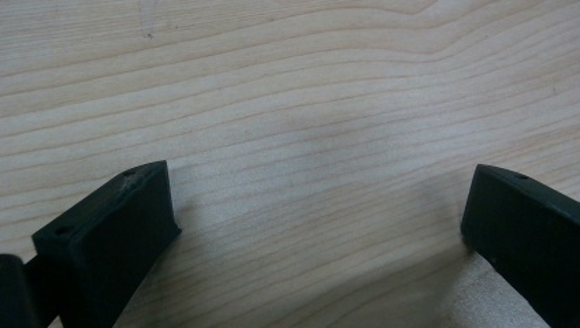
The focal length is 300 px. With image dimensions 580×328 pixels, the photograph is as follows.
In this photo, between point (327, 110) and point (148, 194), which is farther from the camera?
point (327, 110)

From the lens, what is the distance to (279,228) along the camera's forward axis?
0.096m

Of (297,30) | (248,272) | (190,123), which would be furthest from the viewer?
(297,30)

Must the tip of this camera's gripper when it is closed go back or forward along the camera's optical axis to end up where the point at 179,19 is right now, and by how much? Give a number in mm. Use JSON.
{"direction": "forward", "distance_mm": 22}

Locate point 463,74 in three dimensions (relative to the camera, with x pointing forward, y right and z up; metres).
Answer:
(0.123, 0.072, 0.037)

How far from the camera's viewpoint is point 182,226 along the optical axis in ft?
0.316

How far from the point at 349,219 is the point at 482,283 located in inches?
1.71

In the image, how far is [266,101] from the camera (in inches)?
4.59

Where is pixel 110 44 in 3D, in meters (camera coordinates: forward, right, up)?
(0.129, -0.079, 0.052)

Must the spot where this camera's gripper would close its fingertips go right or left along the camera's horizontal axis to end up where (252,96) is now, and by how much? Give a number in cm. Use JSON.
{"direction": "left", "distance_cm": 2.5}

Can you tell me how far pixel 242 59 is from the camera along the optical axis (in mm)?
126

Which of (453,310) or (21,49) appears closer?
(453,310)

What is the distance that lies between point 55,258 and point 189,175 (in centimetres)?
5.3

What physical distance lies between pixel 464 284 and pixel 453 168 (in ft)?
0.127

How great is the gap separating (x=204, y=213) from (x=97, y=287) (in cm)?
4.3

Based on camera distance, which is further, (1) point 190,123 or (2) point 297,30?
(2) point 297,30

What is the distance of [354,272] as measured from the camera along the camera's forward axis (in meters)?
0.091

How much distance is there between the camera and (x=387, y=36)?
131 mm

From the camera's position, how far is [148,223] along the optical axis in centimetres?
7.3

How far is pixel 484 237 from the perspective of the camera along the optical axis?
7.8cm

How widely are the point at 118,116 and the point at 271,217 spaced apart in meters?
0.072

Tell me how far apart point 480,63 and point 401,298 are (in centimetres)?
10.2

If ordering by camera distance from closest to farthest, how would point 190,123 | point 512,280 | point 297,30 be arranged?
point 512,280 < point 190,123 < point 297,30

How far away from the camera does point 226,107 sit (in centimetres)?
11.5

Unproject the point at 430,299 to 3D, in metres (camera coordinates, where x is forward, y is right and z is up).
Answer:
(0.087, 0.041, -0.040)

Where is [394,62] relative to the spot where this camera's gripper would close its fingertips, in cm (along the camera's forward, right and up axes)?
(1.1, 3.5, 5.1)

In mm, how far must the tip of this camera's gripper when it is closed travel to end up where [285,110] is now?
31
